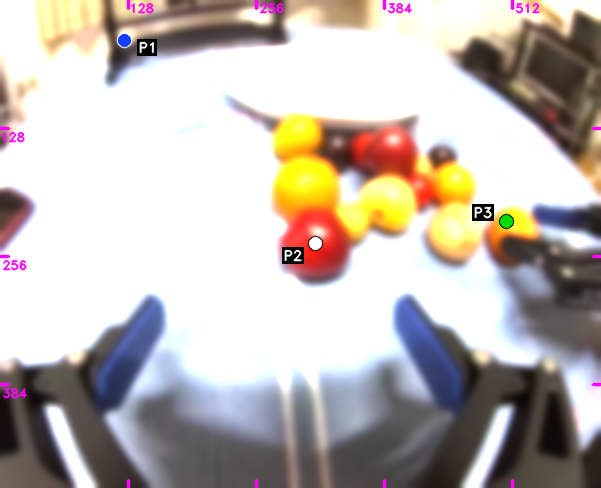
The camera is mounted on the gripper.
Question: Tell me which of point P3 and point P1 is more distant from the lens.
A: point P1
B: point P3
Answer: A

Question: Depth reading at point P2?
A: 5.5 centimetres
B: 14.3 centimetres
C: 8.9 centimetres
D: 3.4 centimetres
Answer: B

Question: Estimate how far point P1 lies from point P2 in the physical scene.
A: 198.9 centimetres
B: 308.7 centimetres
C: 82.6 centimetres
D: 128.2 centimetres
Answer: D

